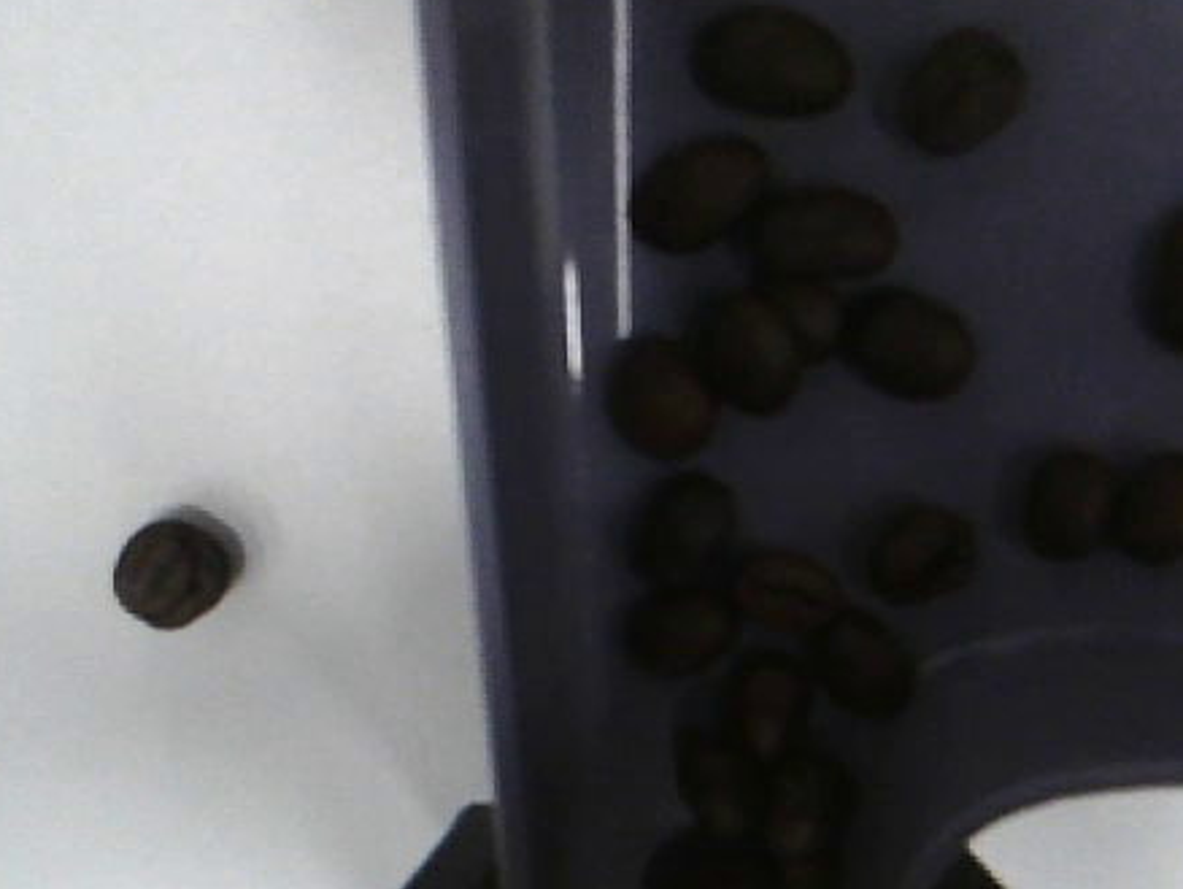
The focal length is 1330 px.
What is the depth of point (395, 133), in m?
0.110
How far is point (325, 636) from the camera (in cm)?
12.7
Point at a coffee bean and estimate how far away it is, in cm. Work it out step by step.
Pixel: (763, 58)
Opposite edges: (692, 60), (849, 60)
Size in pixels = 849 − 692 = 157 px
Actual size ≈ 1.2 cm
Depth = focal length × actual size / size in pixels = 1330 × 1.2 / 157 = 10.2 cm
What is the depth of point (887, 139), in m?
0.107
